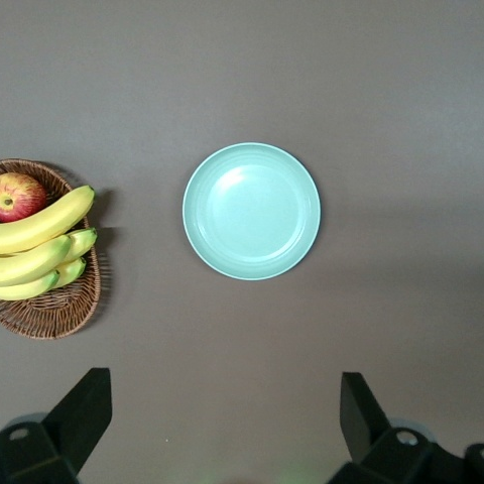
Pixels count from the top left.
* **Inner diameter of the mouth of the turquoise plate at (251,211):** 7 in
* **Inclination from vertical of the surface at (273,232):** 87 degrees
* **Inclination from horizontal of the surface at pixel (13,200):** 10 degrees
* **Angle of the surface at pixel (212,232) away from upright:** 69 degrees
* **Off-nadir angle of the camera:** 12 degrees
